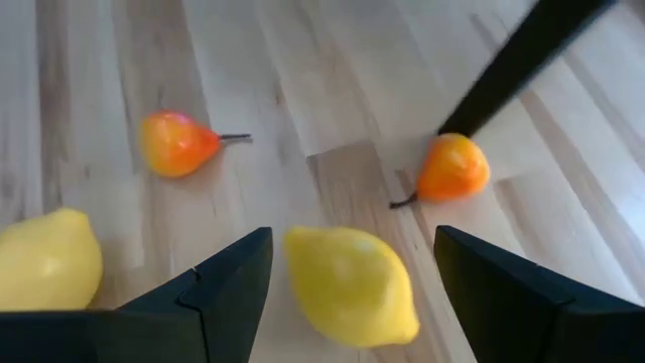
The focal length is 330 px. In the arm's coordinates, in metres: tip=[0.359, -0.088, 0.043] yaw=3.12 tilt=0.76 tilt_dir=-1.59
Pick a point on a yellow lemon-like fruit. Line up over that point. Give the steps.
Yellow lemon-like fruit: pixel (350, 278)
Spot straight below the gripper: (357, 247)
Error right in the image ≈ -0.003 m
Error up in the image ≈ -0.011 m
Image right, in the arm's axes = (cos(yaw), sin(yaw)) = (cos(3.12), sin(3.12)) = (-1.000, 0.022)
Image up, in the arm's axes = (-sin(yaw), cos(yaw)) = (-0.022, -1.000)
Move = error right · image right + error up · image up = -0.003 · (-1.000, 0.022) + (-0.011) · (-0.022, -1.000) = (0.003, 0.011) m
New position = tip + move = (0.359, -0.088) + (0.003, 0.011) = (0.362, -0.077) m
Length of the move = √(0.003² + 0.011²) = 0.011 m
Lined up to begin with (within 0.02 m)? 0.011 < 0.02, so yes
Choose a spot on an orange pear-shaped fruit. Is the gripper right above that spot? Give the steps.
Orange pear-shaped fruit: pixel (179, 144)
Spot straight below the gripper: (357, 247)
Error right in the image ≈ -0.080 m
Error up in the image ≈ 0.049 m
Image right, in the arm's axes = (cos(yaw), sin(yaw)) = (cos(3.12), sin(3.12)) = (-1.000, 0.022)
Image up, in the arm's axes = (-sin(yaw), cos(yaw)) = (-0.022, -1.000)
Move = error right · image right + error up · image up = -0.080 · (-1.000, 0.022) + 0.049 · (-0.022, -1.000) = (0.079, -0.051) m
New position = tip + move = (0.359, -0.088) + (0.079, -0.051) = (0.438, -0.139) m
Length of the move = √(0.079² + (-0.051)²) = 0.094 m
Lined up (within 0.02 m)? 0.094 ≥ 0.02, so no
